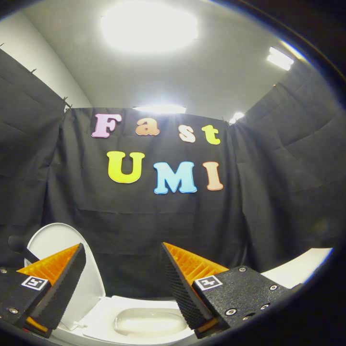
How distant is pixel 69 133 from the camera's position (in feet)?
3.91

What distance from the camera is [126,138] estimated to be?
1.41 meters

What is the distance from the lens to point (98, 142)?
129.9 cm

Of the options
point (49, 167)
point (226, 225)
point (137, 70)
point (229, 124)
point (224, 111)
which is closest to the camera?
point (49, 167)

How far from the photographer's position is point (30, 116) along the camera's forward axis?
0.77m

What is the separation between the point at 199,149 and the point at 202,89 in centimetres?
218.2

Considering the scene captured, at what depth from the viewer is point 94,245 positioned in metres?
0.93

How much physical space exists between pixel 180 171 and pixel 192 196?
271 millimetres

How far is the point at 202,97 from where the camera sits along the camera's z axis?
305.9 cm

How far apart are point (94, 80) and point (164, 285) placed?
4.06 m

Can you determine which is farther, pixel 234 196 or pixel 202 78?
pixel 202 78

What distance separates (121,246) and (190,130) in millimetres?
1427

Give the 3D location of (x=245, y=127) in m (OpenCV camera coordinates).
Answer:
(0.851, -0.568, 1.576)

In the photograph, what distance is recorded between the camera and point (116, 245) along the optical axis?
3.231ft

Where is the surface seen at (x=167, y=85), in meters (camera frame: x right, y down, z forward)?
(0.036, -2.074, 2.840)

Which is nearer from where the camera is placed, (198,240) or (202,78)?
(198,240)

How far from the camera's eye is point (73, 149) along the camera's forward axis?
114.1 cm
